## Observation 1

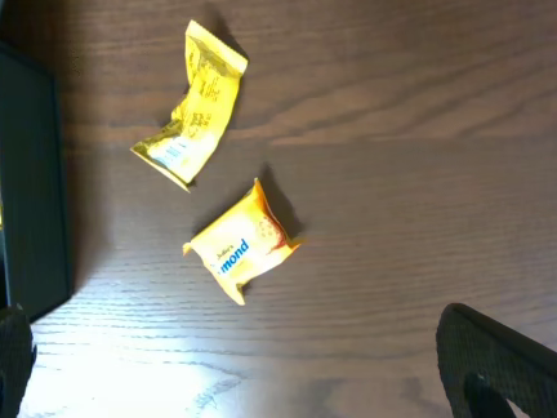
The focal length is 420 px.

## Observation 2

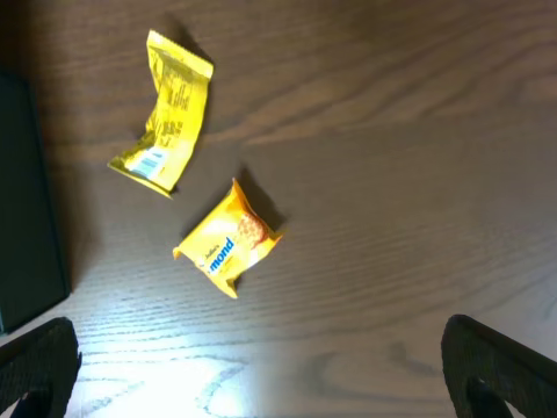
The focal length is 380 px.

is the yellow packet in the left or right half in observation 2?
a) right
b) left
b
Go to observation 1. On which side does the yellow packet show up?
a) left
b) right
a
